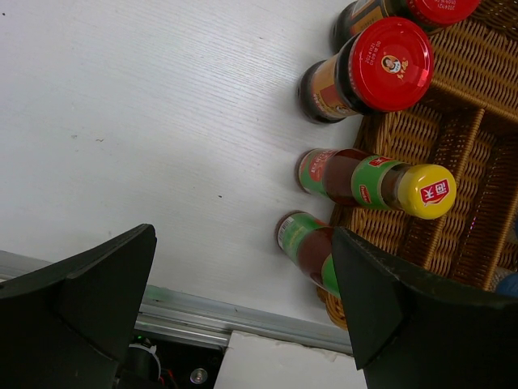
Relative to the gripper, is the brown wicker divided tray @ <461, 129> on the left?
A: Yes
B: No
B: No

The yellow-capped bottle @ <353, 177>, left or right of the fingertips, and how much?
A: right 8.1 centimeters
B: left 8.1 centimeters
A: right 8.1 centimeters

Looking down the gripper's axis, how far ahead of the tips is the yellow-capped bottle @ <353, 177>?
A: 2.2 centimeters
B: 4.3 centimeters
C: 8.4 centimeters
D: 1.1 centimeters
C: 8.4 centimeters

